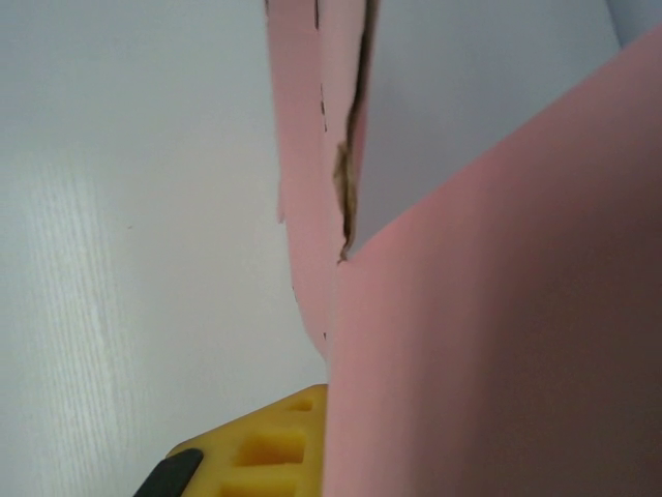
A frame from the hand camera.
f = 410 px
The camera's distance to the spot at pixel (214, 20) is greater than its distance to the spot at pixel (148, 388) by 2.4 inches.
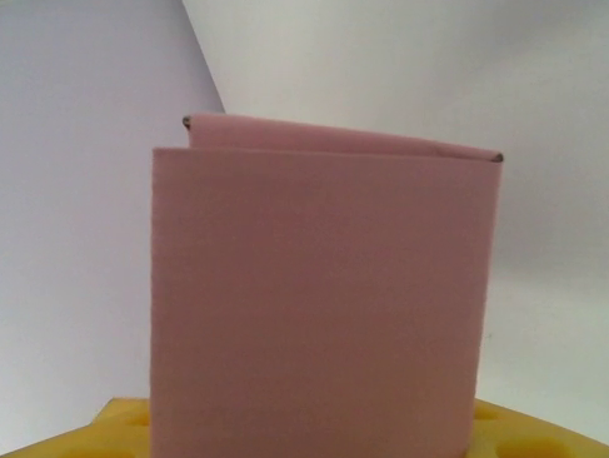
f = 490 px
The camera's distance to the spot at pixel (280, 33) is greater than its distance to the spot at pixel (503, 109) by 8.0 inches.
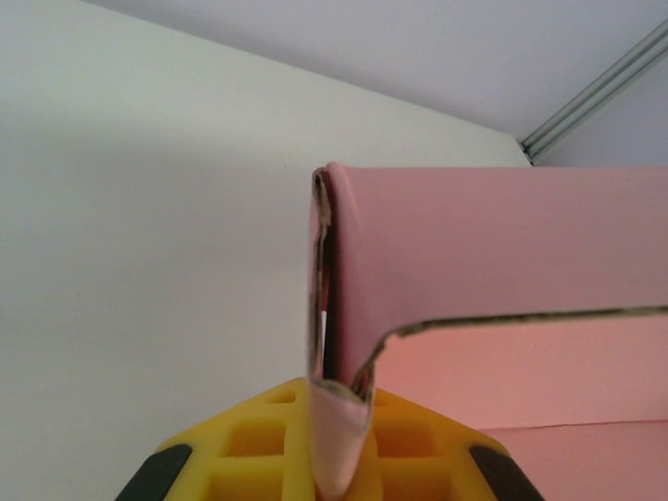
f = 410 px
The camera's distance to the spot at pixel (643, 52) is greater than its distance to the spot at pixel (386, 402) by 23.2 inches.
